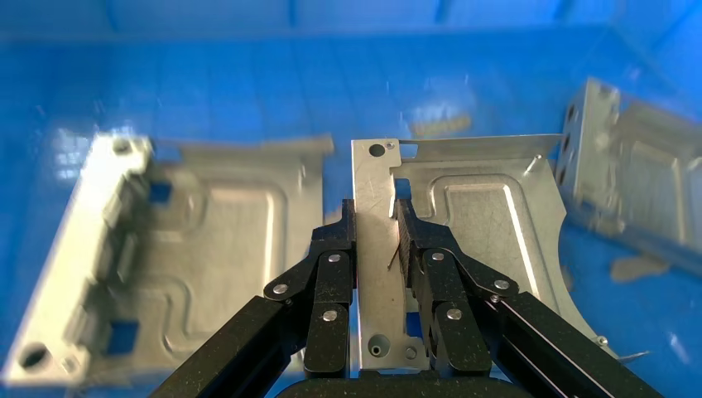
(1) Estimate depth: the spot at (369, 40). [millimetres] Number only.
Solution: 357
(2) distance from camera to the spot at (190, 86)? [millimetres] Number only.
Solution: 307
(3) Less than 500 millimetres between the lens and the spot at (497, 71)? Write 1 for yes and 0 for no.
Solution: 1
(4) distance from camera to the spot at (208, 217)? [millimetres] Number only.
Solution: 234
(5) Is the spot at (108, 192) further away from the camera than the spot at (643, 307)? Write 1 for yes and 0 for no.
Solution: 0
